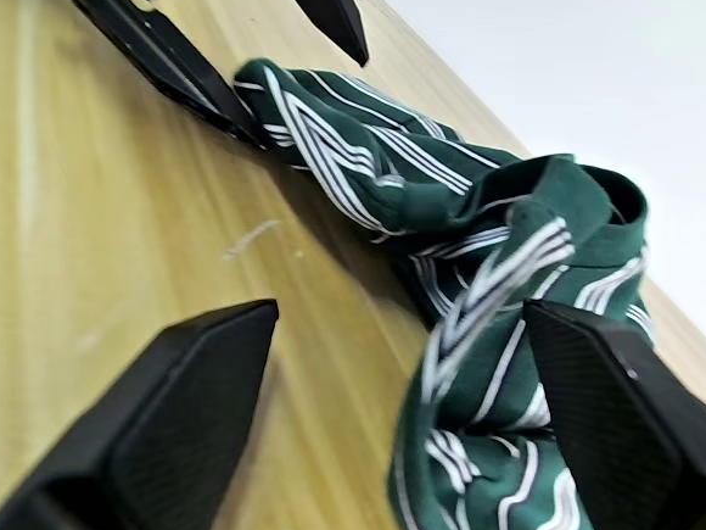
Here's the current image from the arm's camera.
By my estimate, the T-shirt at pixel <505, 249> is 10.2 cm from the camera.
The depth of pixel <610, 290> is 13.4 cm.
Along the camera's viewing axis, pixel <571, 312> is 8.0 cm out.
Pixel <283, 246> and pixel <258, 322> differ in depth, and the closer of them is pixel <258, 322>.
Pixel <66, 63> sits 16.3 cm from the camera.
Relative to the camera, pixel <537, 475> sits at a depth of 11.6 cm.
